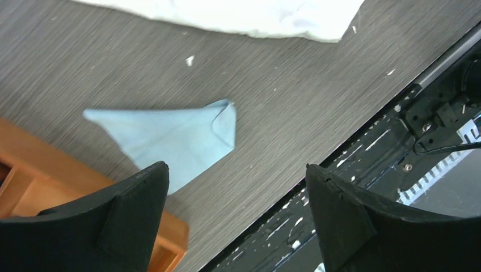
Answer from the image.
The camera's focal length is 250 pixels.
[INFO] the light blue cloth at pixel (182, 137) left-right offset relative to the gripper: left: 2.4 inches
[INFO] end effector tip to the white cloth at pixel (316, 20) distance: 7.8 inches
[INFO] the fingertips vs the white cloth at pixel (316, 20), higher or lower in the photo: lower
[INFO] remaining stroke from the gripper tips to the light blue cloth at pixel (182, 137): 3.6 inches
